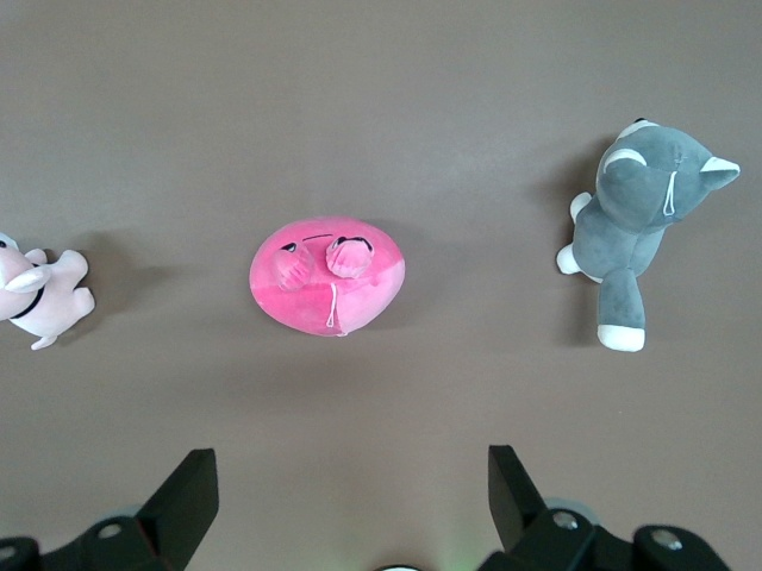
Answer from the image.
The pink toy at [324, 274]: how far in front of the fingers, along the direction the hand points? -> Approx. 33.8 cm.
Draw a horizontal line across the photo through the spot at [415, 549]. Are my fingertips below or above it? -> Above.
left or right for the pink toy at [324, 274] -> Left.
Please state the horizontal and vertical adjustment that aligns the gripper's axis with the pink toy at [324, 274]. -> 5.0 cm to the left and 3.5 cm up.
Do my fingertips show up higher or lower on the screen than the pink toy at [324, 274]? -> Lower.
